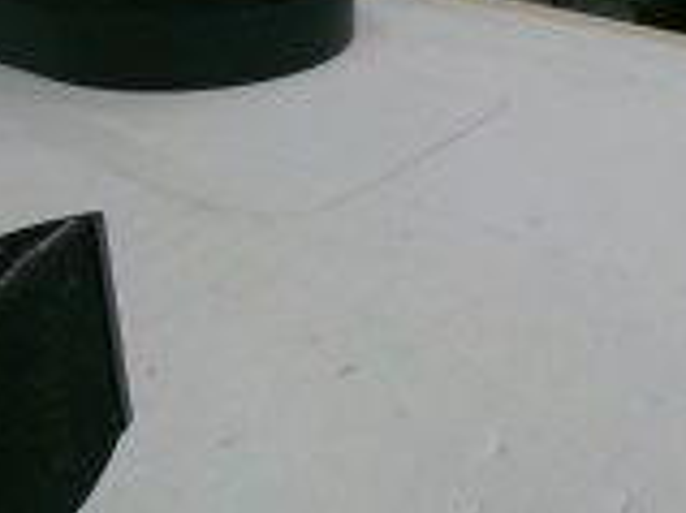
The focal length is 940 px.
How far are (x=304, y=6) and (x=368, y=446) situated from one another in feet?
0.778

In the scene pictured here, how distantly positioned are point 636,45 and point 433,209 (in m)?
0.193

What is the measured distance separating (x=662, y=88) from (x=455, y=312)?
0.612 ft

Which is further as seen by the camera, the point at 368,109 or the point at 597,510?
the point at 368,109

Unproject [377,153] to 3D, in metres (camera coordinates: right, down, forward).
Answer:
(0.013, -0.036, 0.326)

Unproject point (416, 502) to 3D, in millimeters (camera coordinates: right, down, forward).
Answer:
(15, 48, 184)

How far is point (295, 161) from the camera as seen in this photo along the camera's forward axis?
321 millimetres

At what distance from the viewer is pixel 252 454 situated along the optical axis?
7.84 inches

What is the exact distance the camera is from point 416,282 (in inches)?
9.92

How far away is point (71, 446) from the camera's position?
0.085 metres

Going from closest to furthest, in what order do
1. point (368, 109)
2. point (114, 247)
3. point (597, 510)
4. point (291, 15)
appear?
1. point (597, 510)
2. point (114, 247)
3. point (368, 109)
4. point (291, 15)

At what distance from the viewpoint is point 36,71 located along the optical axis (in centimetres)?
39.8

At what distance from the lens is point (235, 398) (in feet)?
0.705

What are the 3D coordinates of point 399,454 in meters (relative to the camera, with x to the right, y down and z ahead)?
(0.012, 0.041, 0.196)

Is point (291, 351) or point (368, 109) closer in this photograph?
point (291, 351)

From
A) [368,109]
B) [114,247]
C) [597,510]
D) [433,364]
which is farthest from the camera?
[368,109]

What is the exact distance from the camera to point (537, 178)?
304 mm

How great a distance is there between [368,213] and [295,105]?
0.094 metres

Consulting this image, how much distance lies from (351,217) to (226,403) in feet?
0.292

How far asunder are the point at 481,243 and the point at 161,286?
0.089 metres

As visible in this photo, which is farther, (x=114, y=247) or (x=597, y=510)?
(x=114, y=247)

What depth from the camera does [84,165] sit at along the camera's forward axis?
1.061 ft

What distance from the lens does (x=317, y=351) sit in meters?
0.228
